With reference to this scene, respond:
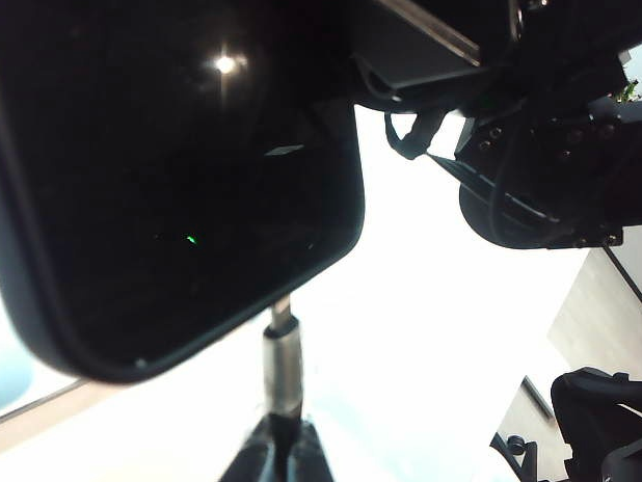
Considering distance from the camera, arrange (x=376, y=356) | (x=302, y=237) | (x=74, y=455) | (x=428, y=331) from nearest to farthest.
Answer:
(x=302, y=237) < (x=74, y=455) < (x=376, y=356) < (x=428, y=331)

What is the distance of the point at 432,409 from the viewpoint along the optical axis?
0.38m

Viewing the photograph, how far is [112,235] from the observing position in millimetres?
62

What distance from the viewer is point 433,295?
46.7 centimetres

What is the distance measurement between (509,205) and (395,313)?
226 mm

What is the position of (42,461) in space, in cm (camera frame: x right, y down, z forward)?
(-11.4, 9.0, 19.5)

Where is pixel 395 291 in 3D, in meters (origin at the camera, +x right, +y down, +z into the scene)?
(0.068, 0.046, 0.428)

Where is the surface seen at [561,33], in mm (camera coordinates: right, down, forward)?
(89, -76, 173)

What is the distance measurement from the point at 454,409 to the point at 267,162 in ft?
1.20

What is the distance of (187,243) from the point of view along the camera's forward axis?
7.2cm

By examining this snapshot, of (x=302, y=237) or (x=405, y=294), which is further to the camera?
(x=405, y=294)

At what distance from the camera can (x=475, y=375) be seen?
44.2cm

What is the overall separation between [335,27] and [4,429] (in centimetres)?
20.0

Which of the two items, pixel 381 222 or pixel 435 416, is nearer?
pixel 435 416

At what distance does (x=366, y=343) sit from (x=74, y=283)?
0.33 meters

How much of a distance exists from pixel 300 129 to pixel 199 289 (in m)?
0.04

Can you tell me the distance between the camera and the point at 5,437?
0.19 m

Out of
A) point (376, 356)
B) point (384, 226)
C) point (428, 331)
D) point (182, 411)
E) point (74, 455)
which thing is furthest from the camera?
point (384, 226)

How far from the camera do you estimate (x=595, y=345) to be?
2191 mm

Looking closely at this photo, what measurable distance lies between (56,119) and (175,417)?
216 mm

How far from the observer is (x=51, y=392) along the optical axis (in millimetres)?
208

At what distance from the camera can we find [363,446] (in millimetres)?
311

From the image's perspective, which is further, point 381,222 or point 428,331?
point 381,222
